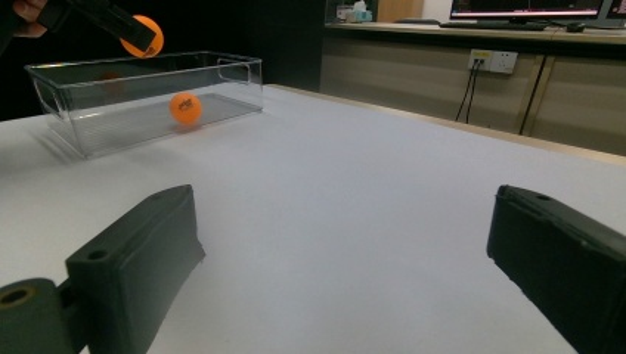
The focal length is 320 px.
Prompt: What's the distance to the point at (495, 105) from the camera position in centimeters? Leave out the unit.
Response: 137.5

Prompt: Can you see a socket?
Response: yes

